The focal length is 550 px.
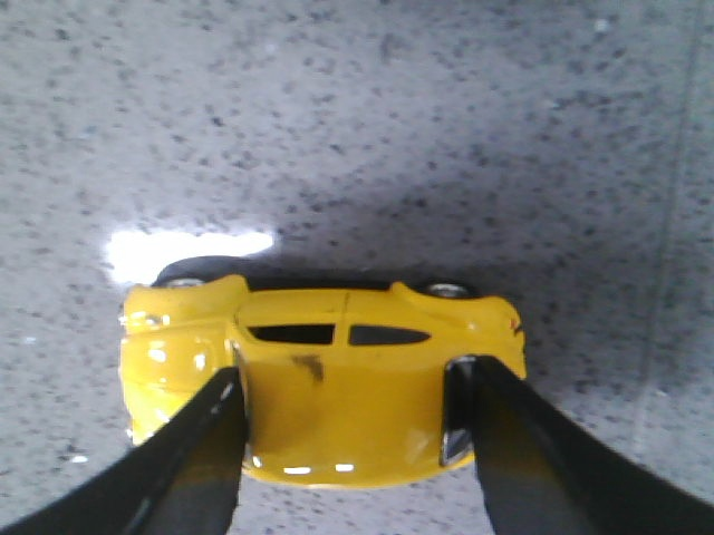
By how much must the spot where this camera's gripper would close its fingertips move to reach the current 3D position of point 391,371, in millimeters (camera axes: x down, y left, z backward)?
(-8, -5, 3)

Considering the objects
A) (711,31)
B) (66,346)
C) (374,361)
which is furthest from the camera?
(66,346)

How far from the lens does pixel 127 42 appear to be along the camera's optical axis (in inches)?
5.54

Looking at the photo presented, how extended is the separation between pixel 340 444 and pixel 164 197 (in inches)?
3.20

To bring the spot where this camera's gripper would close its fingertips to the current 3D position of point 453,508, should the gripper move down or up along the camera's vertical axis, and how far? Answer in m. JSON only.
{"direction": "down", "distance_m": 0.044}

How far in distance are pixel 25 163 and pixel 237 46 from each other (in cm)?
6.5

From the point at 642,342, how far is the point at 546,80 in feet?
0.249

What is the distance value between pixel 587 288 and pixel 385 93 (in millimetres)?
75

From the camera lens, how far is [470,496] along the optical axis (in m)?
0.165

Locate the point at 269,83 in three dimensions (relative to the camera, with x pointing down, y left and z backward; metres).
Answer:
(-0.044, 0.022, -0.141)

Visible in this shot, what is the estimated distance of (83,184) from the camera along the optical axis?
0.149 metres

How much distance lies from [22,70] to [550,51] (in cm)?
13.4

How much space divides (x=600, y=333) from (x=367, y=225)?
0.071 meters

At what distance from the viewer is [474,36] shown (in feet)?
0.450

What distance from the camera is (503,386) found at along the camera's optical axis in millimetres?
99

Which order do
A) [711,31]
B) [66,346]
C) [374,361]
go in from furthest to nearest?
[66,346] > [711,31] > [374,361]

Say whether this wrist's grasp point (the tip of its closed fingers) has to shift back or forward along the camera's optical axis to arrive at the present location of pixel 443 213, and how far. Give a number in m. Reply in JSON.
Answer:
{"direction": "forward", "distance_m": 0.030}

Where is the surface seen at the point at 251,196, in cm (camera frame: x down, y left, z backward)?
(-1.6, 2.7, -14.8)

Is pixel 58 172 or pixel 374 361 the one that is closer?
pixel 374 361

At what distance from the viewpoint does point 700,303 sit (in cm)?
15.0

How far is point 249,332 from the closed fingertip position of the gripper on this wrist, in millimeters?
30

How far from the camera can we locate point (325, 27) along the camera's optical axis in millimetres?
138

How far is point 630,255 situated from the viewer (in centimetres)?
14.7

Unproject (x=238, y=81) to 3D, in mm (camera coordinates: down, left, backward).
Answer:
(-44, 30, -142)

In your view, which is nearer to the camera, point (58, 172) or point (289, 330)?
point (289, 330)

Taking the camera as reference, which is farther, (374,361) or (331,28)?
(331,28)

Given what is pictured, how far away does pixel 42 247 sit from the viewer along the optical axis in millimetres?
153
